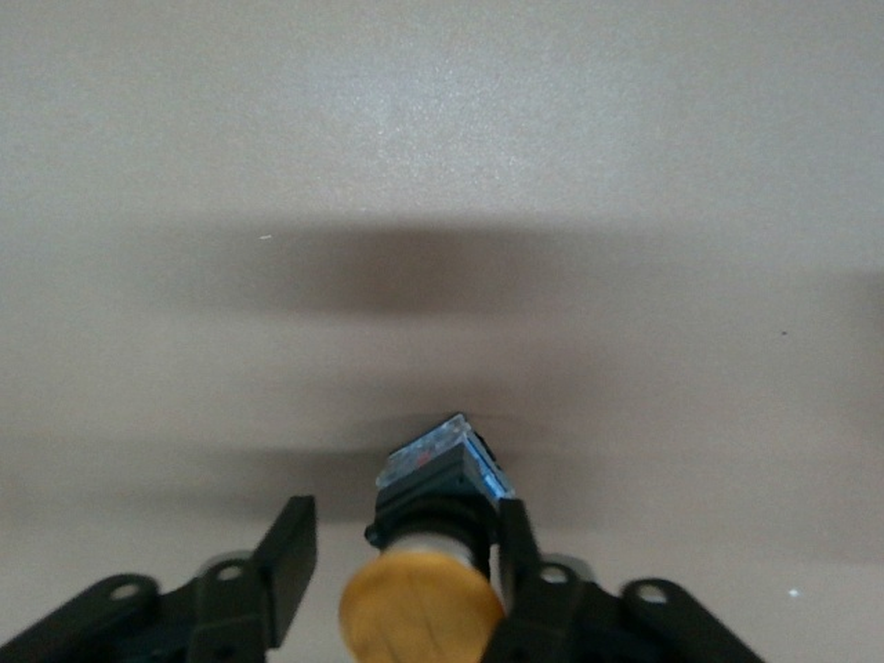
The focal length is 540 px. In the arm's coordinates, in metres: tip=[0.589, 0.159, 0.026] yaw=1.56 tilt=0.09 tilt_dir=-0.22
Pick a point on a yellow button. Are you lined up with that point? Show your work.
Yellow button: pixel (421, 608)
Where the gripper would land: (410, 528)
Error right in the image ≈ 0.006 m
Error up in the image ≈ 0.010 m (as if seen from straight overhead; perspective puts the point's pixel below the landing spot)
Image right, in the arm's axes = (cos(yaw), sin(yaw)) = (cos(1.56), sin(1.56)) = (0.011, 1.000)
Image up, in the arm's axes = (-sin(yaw), cos(yaw)) = (-1.000, 0.011)
Move = error right × image right + error up × image up = 0.006 × (0.011, 1.000) + 0.010 × (-1.000, 0.011) = (-0.010, 0.006) m
New position = tip + move = (0.589, 0.159) + (-0.010, 0.006) = (0.579, 0.165) m
Length of the move = √((-0.010)² + 0.006²) = 0.012 m
Lined up (within 0.02 m)? 0.012 < 0.02, so yes
